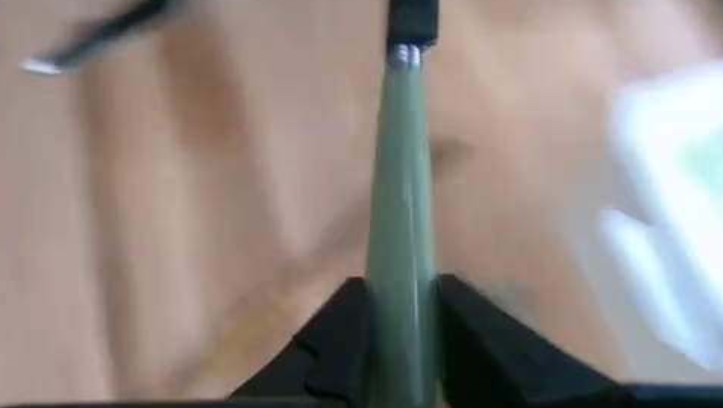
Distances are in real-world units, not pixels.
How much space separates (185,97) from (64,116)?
0.202 ft

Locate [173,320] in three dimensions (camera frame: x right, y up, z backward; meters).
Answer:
(-0.086, -0.053, -0.222)

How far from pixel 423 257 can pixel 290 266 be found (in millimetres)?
142

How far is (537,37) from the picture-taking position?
0.986ft

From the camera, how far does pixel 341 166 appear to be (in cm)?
25.8

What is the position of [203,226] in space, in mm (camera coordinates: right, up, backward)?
(-77, -11, -239)

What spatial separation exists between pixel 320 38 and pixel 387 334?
226 millimetres

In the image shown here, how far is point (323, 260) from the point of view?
23.9 centimetres

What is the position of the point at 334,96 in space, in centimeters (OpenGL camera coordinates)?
(-1.5, 5.9, -27.2)

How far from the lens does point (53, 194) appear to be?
23.7cm

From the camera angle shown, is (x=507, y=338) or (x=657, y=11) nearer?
(x=507, y=338)

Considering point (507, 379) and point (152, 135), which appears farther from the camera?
point (152, 135)

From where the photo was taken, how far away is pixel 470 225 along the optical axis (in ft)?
0.831

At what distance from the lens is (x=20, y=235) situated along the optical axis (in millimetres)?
228

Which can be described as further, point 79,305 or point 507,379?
point 79,305

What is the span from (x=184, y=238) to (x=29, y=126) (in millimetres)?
102

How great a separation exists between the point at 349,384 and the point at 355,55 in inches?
9.73

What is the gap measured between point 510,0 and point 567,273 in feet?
0.565

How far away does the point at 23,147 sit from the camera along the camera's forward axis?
0.799 ft

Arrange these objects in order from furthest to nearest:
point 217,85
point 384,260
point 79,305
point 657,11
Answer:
1. point 657,11
2. point 217,85
3. point 79,305
4. point 384,260

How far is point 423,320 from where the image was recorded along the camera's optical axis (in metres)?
0.097

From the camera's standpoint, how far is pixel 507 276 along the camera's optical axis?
0.245 m

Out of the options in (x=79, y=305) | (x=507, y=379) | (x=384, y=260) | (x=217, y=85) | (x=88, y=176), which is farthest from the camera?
(x=217, y=85)
